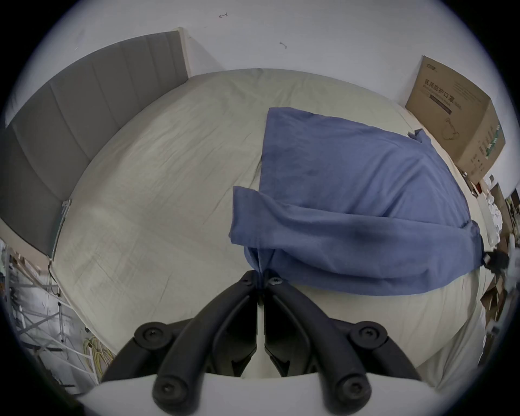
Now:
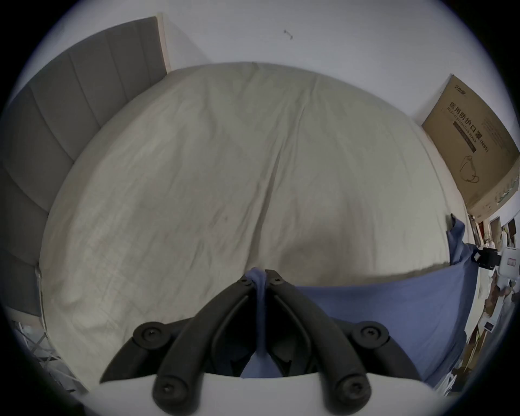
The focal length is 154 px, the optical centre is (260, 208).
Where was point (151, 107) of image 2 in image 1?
[190, 92]
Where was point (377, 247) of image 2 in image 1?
[354, 136]
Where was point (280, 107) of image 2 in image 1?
[283, 87]
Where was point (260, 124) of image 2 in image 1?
[272, 93]
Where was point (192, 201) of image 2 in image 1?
[239, 116]
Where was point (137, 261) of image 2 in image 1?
[202, 139]
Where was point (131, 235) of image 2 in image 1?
[197, 131]
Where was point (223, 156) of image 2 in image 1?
[254, 103]
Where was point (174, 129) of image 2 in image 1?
[217, 97]
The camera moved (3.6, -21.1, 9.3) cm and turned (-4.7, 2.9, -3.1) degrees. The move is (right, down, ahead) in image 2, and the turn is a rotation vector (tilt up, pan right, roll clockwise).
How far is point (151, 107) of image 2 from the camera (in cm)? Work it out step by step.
In image 1: (190, 92)
Lens distortion: too large to triangulate
Depth by eye ≈ 28.4 cm
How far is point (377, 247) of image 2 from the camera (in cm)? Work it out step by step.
In image 1: (354, 136)
Lens distortion: too large to triangulate
Depth by eye ≈ 16.1 cm
